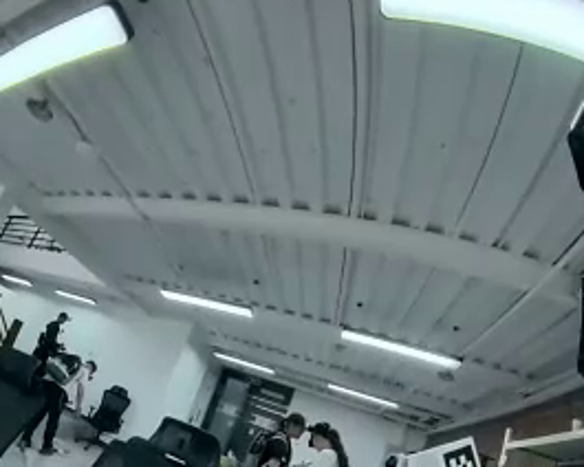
The surface at [135, 371] and the surface at [177, 73] are 4.3 meters apart.
The surface at [49, 137] sits 2.5 meters from the camera.
Depth comparison of the surface at [314, 285] and the surface at [135, 371]: the farther is the surface at [135, 371].
The surface at [71, 177] is at a depth of 3.0 meters.
